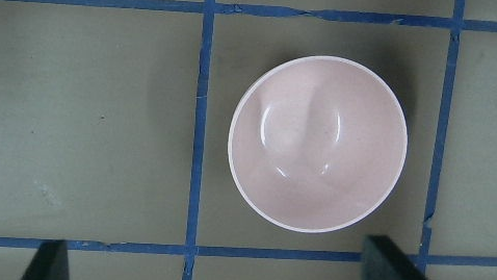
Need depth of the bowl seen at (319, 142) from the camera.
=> Roughly 45.9 centimeters.
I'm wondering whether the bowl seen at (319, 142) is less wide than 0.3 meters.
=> yes
